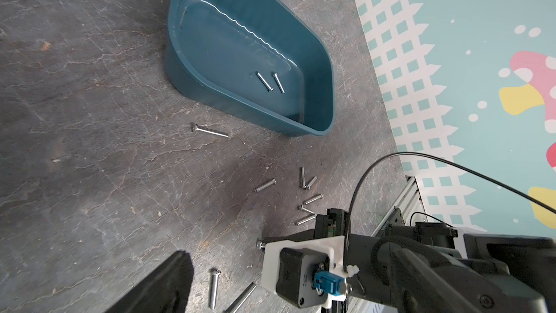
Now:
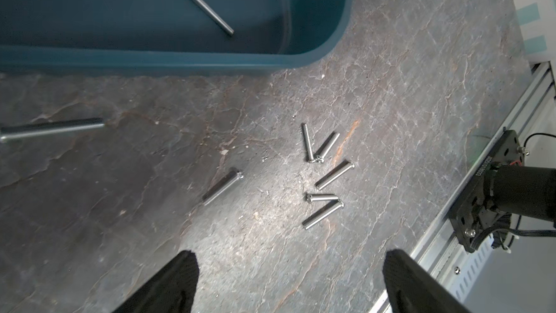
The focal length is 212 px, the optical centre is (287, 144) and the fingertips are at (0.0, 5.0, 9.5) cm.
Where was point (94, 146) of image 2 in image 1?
[219, 145]
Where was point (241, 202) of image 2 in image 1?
[270, 197]
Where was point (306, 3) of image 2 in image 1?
[311, 113]
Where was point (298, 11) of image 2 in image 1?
[306, 114]
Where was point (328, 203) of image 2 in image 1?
[308, 214]
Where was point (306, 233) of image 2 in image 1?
[296, 228]
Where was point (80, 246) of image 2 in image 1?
[202, 191]
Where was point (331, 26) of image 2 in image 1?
[327, 123]
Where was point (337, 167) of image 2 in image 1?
[314, 195]
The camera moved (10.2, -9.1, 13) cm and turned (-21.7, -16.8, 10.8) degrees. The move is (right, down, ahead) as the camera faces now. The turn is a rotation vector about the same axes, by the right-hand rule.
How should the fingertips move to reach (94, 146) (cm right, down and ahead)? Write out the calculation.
In image 1: (219, 145)
Lens distortion: small
Corrected for the turn = (219, 145) rotated by (21.7, 16.8, -10.8) degrees = (275, 70)
Parallax in x = 275 - 94 = 181 px
Pixels from centre = 275 - 287 = -12 px
Depth = (focal length * move right - pixels from centre * move ahead) / parallax = (212 * 10.2 - (-12) * 13) / 181 = (2162.4 - (-156)) / 181 = 2318.4 / 181 = 12.8 cm
Right of the camera = (x - centre x) * depth / focal length = (94 - 287) * 12.8 / 212 = -11.7 cm
Down from the camera = (y - centre y) * depth / focal length = (146 - 144) * 12.8 / 212 = 0.1 cm
From the fingertips = (right, down, depth) - fingertips = (-11.7, 0.1, 12.8) - (0.0, 5.0, 9.5) = (-11.7, -4.9, 3.3) cm
Between the fingers? no
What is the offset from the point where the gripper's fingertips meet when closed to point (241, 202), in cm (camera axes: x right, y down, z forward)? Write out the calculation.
In image 1: (270, 197)
Lens distortion: small
Corrected for the turn = (270, 197) rotated by (21.7, 16.8, -10.8) degrees = (336, 112)
Parallax in x = 336 - 241 = 95 px
Pixels from centre = 336 - 287 = 49 px
Depth = (focal length * move right - pixels from centre * move ahead) / parallax = (212 * 10.2 - 49 * 13) / 95 = (2162.4 - 637) / 95 = 1525.4 / 95 = 16.1 cm
Right of the camera: about -3.5 cm
Down from the camera: about 4.1 cm
From the fingertips = (right, down, depth) - fingertips = (-3.5, 4.1, 16.1) - (0.0, 5.0, 9.5) = (-3.5, -0.9, 6.6) cm
Between the fingers? no
